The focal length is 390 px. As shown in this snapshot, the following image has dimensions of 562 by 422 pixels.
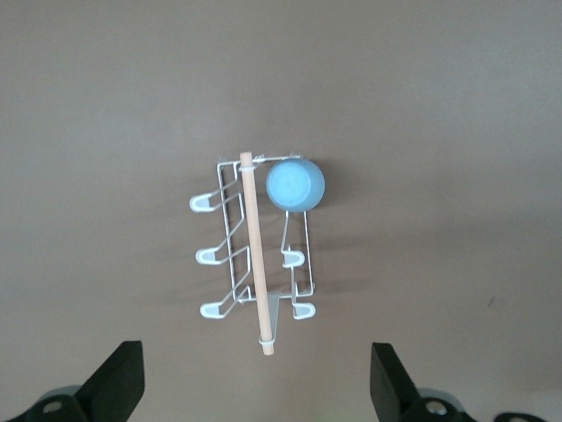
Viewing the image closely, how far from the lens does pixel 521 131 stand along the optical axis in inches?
23.20

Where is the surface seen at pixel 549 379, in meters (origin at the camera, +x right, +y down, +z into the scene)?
(0.463, 0.291, 0.654)

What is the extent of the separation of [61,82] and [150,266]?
324 millimetres

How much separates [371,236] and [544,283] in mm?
298

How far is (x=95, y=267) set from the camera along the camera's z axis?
0.652 metres

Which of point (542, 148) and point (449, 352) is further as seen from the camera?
point (449, 352)

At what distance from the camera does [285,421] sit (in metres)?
0.687

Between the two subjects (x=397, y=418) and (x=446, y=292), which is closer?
(x=397, y=418)

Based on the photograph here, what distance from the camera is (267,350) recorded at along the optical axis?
474mm

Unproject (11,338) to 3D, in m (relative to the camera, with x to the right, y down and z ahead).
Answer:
(-0.482, 0.228, 0.680)

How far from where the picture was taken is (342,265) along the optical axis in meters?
0.635

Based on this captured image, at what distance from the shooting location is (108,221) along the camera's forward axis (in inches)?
25.12

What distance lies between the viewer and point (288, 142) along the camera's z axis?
1.988 feet

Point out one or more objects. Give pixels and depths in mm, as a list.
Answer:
- cup holder (294, 259): 472 mm

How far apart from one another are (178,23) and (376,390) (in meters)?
0.595

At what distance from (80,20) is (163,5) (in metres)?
0.131

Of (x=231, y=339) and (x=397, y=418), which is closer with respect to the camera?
(x=397, y=418)

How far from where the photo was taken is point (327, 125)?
23.60 inches
